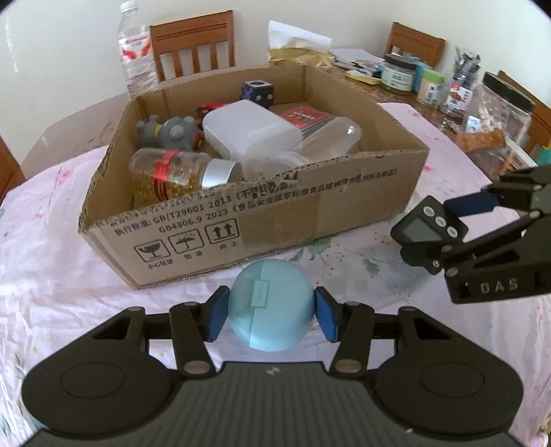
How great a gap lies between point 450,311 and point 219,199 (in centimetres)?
19.3

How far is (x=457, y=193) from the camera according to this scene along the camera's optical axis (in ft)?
0.812

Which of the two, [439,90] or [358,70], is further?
[358,70]

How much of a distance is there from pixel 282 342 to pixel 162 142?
0.221m

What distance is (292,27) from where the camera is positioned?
370mm

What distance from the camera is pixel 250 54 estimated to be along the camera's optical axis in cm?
103.8

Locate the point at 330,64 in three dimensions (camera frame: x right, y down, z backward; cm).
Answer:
(11.6, -33.5, -42.8)

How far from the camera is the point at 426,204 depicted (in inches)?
7.67

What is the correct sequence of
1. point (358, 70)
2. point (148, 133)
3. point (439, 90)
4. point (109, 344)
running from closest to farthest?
point (109, 344) < point (148, 133) < point (439, 90) < point (358, 70)

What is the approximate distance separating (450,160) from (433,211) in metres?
0.170

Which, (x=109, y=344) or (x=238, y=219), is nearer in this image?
(x=109, y=344)

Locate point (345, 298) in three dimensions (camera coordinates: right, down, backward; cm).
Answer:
(5.3, 4.9, -17.7)

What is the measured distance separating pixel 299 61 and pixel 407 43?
3.528 ft

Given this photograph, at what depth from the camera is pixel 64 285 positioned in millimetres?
174

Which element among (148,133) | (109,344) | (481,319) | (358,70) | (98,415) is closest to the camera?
(98,415)

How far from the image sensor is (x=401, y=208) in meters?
0.209

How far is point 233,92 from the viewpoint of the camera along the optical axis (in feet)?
1.039

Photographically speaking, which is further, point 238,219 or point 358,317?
point 238,219

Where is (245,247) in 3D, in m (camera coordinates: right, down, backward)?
(-0.019, 0.012, -0.180)

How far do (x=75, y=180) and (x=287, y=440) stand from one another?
1.219 ft

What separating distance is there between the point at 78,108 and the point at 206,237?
52.50 inches

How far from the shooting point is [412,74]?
40.4 cm

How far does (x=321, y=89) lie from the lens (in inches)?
11.96
